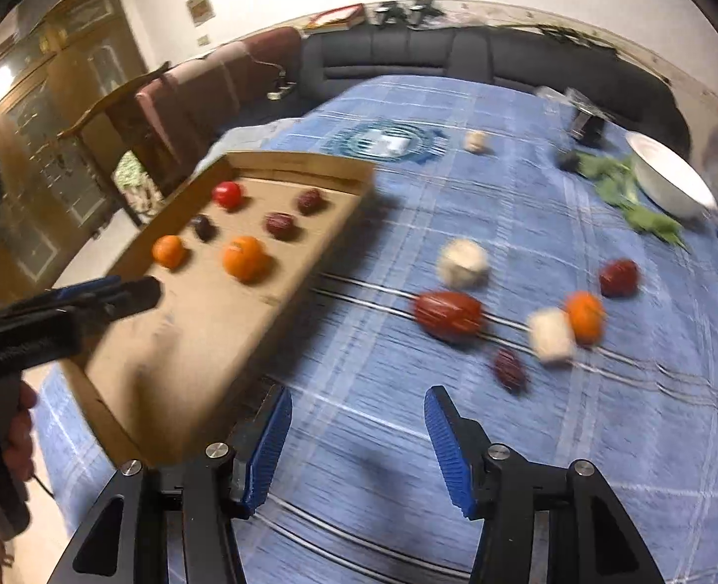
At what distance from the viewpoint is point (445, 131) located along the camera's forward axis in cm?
35.0

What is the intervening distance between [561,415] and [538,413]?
16mm

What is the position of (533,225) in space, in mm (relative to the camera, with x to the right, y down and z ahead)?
(150, -60, 229)

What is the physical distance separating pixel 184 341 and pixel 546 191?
35.4 cm

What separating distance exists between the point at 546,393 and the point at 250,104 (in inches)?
65.05

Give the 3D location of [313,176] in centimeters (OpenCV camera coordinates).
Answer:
(-4.4, -11.5, 28.8)

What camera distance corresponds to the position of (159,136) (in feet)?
2.53

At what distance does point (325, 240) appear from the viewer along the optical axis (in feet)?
0.65

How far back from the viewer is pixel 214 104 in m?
1.12

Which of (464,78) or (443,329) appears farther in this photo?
(464,78)

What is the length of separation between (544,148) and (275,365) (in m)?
0.39

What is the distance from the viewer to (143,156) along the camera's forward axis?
0.75 metres

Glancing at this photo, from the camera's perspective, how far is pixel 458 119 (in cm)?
37.4

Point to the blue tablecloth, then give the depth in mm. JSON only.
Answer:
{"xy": [456, 200], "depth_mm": 260}

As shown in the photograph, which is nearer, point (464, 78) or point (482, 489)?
point (482, 489)

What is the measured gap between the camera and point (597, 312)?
0.488 ft

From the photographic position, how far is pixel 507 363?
5.98 inches

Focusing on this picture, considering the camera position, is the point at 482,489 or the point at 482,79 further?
the point at 482,79
